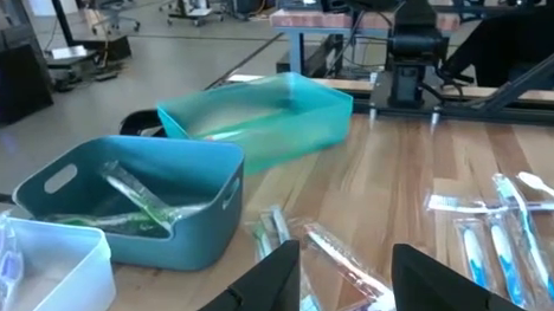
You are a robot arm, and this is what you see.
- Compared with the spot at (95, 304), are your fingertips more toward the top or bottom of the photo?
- top
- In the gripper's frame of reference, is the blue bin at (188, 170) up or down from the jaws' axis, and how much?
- 69 mm down
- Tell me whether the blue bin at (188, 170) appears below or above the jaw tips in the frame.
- above
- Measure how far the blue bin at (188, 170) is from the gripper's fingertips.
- 387 mm
